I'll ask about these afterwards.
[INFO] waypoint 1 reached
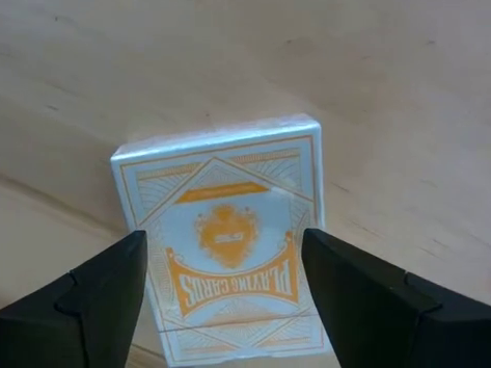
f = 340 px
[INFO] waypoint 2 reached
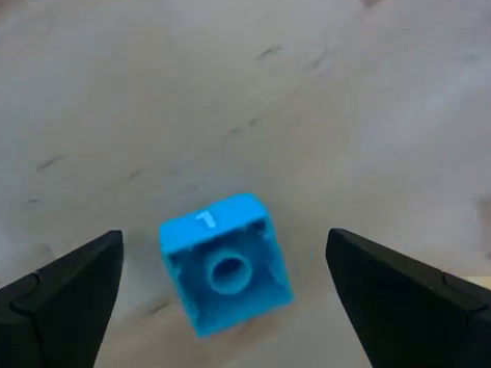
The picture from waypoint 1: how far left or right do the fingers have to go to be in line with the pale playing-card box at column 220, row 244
It's 0.2 centimetres to the left.

